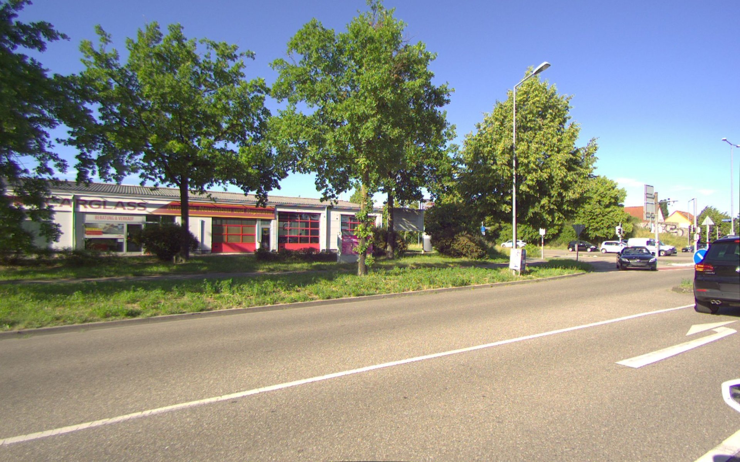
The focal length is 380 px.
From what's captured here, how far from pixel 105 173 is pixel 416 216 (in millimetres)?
19165

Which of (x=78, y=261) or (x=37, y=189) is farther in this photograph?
(x=78, y=261)

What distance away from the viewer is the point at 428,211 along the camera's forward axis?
34447 mm

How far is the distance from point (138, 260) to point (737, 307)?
837 inches

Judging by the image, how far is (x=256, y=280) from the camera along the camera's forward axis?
36.3 feet

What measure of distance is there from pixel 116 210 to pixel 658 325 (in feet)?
97.8

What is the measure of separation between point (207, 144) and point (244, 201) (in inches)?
590

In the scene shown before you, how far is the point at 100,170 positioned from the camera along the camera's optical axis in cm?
1728

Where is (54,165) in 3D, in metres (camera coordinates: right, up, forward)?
(-8.21, 1.70, 9.79)

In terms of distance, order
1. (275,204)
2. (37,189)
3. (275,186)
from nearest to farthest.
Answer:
(37,189) → (275,186) → (275,204)

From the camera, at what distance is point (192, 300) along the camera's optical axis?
8.82 m

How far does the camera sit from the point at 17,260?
52.7 feet

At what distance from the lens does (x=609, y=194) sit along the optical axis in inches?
2561

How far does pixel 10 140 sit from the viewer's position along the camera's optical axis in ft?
26.2

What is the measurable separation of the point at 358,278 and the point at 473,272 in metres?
5.30

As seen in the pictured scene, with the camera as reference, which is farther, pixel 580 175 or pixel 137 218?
pixel 137 218

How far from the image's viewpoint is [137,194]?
2655cm

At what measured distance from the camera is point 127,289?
934 cm

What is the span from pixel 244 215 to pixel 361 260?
20067mm

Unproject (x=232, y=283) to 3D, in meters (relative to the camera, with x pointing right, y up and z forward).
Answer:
(-4.13, -1.42, 11.18)

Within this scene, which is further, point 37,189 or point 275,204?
point 275,204

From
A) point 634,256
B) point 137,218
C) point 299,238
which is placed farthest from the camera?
point 299,238

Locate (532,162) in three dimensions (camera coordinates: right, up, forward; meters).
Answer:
(7.04, 3.04, 16.77)
